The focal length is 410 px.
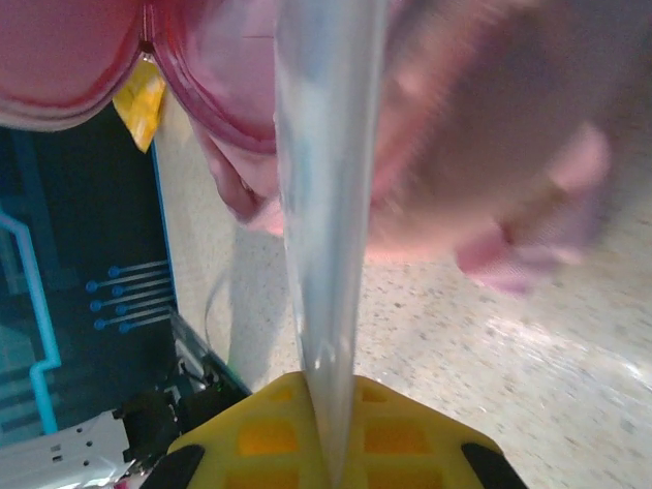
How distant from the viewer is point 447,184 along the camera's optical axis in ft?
0.638

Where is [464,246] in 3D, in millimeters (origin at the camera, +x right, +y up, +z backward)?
(67, -1, -195)

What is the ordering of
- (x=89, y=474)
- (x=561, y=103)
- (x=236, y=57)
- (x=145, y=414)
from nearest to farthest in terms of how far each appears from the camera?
1. (x=561, y=103)
2. (x=236, y=57)
3. (x=89, y=474)
4. (x=145, y=414)

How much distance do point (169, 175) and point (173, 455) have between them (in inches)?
24.42

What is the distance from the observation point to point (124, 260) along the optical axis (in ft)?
2.431

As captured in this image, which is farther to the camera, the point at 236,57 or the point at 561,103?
the point at 236,57

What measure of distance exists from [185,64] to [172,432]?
0.403 meters

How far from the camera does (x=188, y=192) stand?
557 mm

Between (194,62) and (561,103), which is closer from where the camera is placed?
(561,103)

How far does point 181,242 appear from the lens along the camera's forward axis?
63.7cm

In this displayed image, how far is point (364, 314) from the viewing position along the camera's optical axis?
27.3 centimetres

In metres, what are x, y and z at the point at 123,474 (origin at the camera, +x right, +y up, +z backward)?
(-0.218, -0.247, -0.428)

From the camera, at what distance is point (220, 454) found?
0.060m

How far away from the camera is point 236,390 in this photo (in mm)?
529

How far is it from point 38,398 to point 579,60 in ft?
2.876

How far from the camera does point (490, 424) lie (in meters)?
0.201

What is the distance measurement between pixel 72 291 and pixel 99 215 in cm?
14.0

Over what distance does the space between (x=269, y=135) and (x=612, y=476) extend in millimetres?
229

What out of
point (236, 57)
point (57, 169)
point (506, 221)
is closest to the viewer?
point (506, 221)

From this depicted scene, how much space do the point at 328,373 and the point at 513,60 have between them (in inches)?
5.69

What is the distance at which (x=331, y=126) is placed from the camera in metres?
0.122

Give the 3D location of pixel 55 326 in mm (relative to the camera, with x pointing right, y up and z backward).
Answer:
(-470, -142, -694)

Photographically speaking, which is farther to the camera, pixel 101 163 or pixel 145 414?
pixel 101 163
